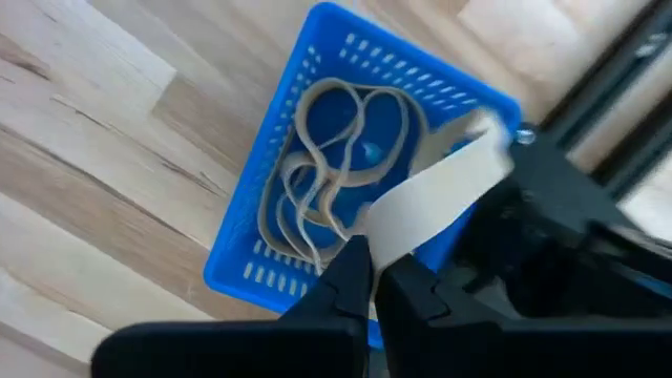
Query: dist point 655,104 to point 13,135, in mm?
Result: ~413mm
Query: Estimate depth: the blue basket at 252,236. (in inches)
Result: ~8.9in
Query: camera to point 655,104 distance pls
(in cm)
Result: ~22.7cm
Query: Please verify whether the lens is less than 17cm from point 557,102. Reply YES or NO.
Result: NO
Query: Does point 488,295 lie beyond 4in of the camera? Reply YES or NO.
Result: YES
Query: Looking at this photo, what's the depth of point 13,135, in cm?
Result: ~20.6cm
